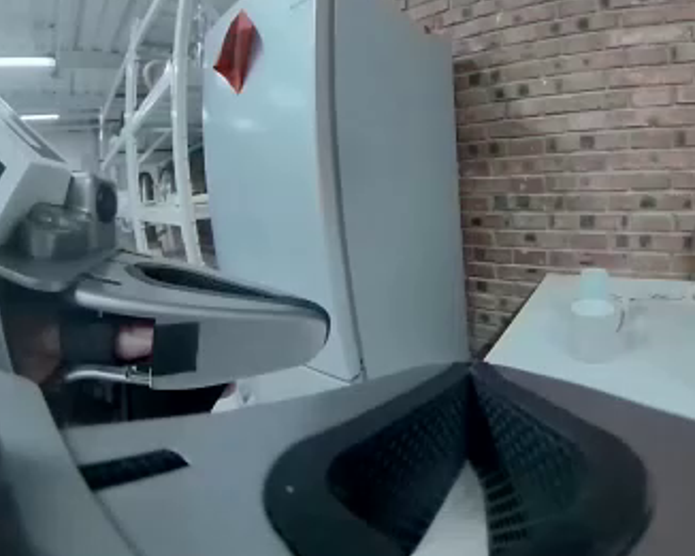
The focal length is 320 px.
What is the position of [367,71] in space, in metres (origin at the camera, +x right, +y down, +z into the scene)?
(0.016, -0.428, 0.608)

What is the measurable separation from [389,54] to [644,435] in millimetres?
800

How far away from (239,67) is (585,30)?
2.967 ft

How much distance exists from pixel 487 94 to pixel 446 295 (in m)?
0.647

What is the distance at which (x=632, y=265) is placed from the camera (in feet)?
2.177

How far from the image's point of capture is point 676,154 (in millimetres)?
483

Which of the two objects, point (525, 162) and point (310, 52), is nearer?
point (310, 52)

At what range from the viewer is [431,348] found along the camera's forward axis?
91.3cm

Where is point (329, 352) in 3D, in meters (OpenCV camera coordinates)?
(-0.039, 0.151, 0.696)

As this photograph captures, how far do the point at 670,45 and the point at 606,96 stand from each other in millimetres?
234

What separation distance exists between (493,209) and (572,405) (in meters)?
0.976

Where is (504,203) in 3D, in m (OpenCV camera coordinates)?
(0.476, -0.225, 0.900)

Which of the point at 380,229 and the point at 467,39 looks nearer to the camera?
the point at 380,229

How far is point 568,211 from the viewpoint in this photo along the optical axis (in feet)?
2.487

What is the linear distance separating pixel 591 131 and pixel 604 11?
0.360 meters

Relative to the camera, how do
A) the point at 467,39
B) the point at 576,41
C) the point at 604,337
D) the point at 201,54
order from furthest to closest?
1. the point at 201,54
2. the point at 467,39
3. the point at 576,41
4. the point at 604,337

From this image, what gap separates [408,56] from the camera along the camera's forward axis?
68.3 centimetres

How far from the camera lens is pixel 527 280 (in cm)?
92.1

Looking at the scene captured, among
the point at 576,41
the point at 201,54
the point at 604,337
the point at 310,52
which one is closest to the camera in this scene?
the point at 604,337

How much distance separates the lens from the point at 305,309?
0.491ft

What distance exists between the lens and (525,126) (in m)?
0.772

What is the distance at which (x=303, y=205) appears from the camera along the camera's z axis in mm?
615

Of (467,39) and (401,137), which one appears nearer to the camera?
(401,137)
